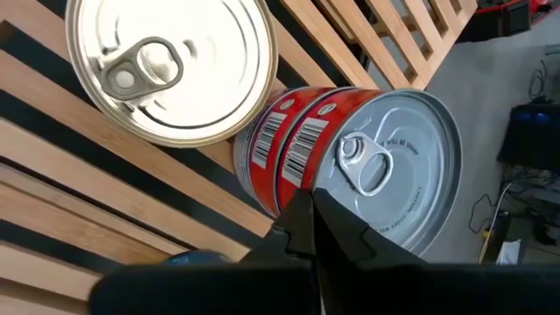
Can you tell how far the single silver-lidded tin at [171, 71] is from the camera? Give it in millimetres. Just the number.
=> 123
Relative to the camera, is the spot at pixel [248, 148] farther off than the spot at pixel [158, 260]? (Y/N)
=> N
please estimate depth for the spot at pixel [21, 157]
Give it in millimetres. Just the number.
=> 137
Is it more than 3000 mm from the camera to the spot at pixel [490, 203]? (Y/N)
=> N
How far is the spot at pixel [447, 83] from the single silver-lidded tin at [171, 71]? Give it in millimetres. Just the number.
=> 1925
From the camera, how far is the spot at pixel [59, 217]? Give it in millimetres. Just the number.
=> 149
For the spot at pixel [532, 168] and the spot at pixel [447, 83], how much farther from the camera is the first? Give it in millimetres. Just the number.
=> 278
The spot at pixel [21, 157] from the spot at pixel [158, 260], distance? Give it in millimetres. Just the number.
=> 92
